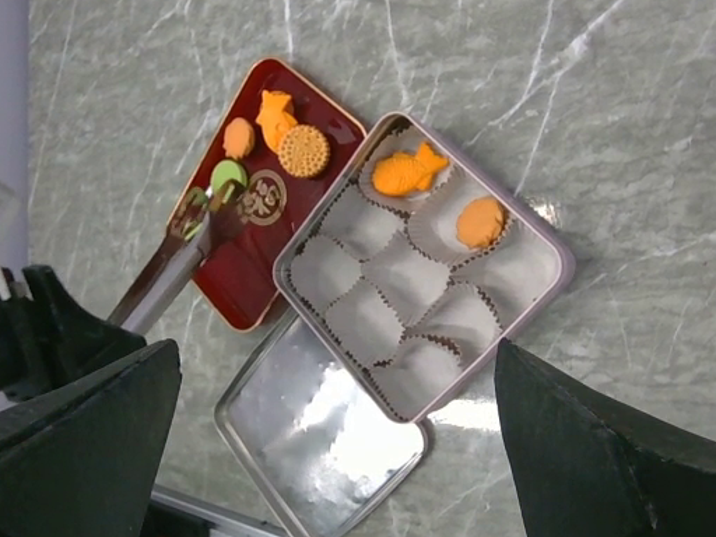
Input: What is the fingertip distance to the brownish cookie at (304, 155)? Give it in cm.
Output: 38.3 centimeters
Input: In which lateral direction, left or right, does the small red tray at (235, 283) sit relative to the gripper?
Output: Left
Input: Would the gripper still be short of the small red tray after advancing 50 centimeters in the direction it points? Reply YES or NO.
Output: NO
